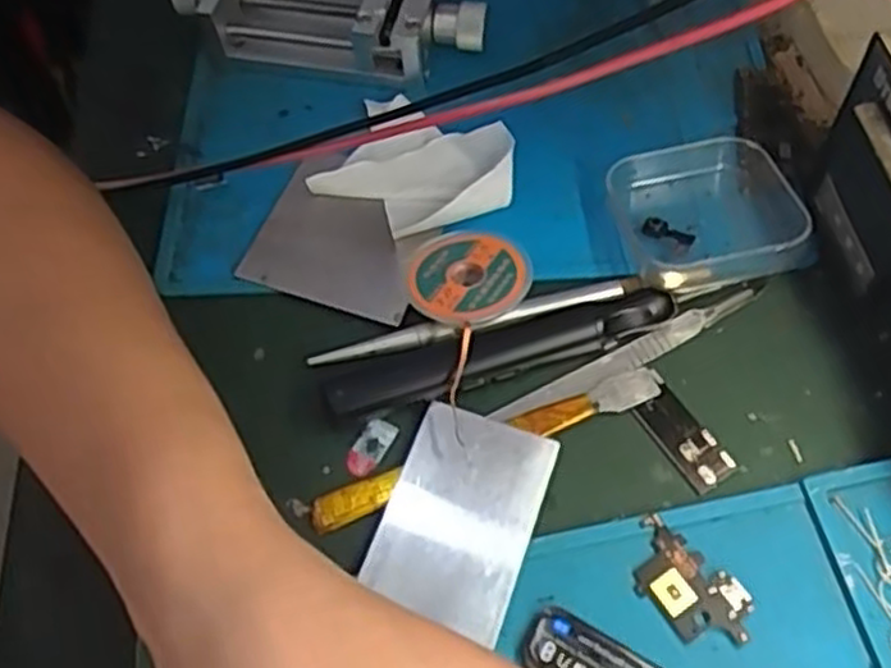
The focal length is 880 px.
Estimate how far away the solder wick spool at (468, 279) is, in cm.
31.3
